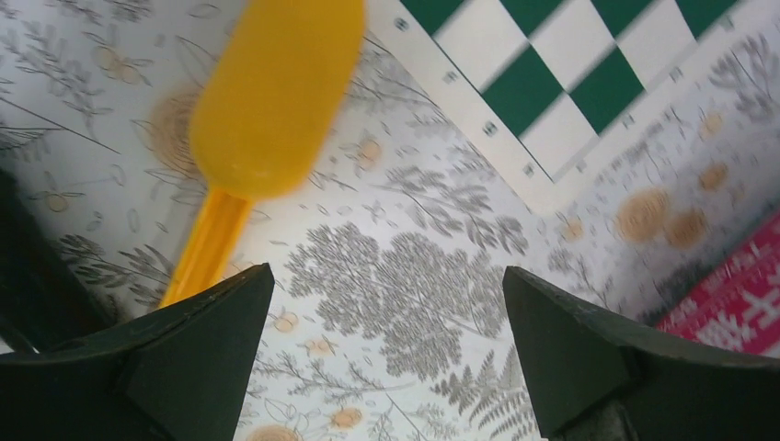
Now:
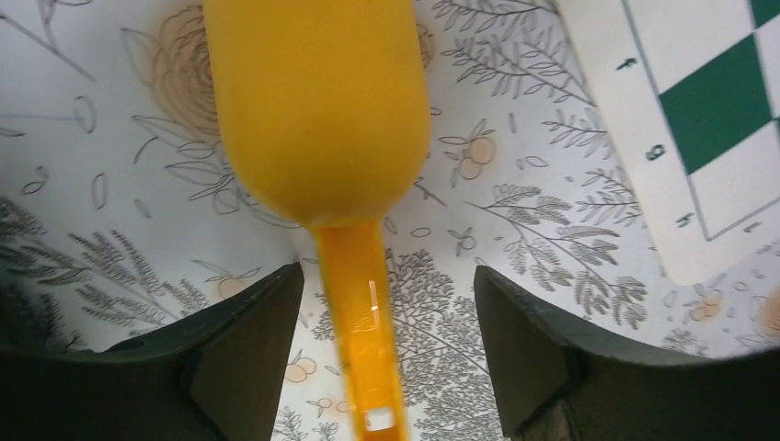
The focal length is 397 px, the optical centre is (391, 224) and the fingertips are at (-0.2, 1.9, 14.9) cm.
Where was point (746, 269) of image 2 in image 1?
[591, 196]
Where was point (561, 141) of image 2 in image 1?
[423, 133]
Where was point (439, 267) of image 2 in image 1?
[362, 232]
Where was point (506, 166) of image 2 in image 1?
[390, 157]
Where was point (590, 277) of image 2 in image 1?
[475, 222]
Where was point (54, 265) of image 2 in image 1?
[113, 274]
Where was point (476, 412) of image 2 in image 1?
[422, 335]
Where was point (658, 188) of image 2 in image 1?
[501, 152]
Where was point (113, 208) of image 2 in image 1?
[143, 230]
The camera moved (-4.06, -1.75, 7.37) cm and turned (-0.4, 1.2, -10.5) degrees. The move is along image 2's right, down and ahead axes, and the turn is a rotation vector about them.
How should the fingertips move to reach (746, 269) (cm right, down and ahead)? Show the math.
In image 1: (591, 196)
Lens distortion: small
With the camera's turn undone = (591, 196) rotated by (0.4, -1.2, 10.5) degrees = (583, 229)
Parallax in x = 583 − 746 = -163 px
Pixels from centre = 583 − 391 = 192 px
Depth = (focal length × move right − pixels from centre × move ahead) ÷ parallax = (397 × (-4.06) − 192 × 7.37) ÷ (-163) = (-1611.82 − 1415.04) ÷ (-163) = -3026.86 ÷ (-163) = 18.6 cm
Right of the camera ≈ 16.9 cm
Down from the camera ≈ 2.1 cm
Offset = (right, down, depth) − fingertips = (16.9, 2.1, 18.6) − (-0.2, 1.9, 14.9) = (17.1, 0.2, 3.7) cm
Is that point where the fingertips would close? no
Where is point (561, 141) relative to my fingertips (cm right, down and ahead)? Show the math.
In image 1: (423, 133)
Lens distortion: small
With the camera's turn undone = (423, 133) rotated by (0.4, -1.2, 10.5) degrees = (431, 137)
Parallax in x = 431 − 561 = -130 px
Pixels from centre = 431 − 391 = 40 px
Depth = (focal length × move right − pixels from centre × move ahead) ÷ parallax = (397 × (-4.06) − 40 × 7.37) ÷ (-130) = (-1611.82 − 294.8) ÷ (-130) = -1906.62 ÷ (-130) = 14.7 cm
Right of the camera = (x − centre x) × depth ÷ focal length = (561 − 391) × 14.7 ÷ 397 = 6.3 cm
Down from the camera = (y − centre y) × depth ÷ focal length = (141 − 224) × 14.7 ÷ 397 = -3.1 cm
Offset = (right, down, depth) − fingertips = (6.3, -3.1, 14.7) − (-0.2, 1.9, 14.9) = (6.5, -5.0, -0.2) cm
Is that point where the fingertips would close? no
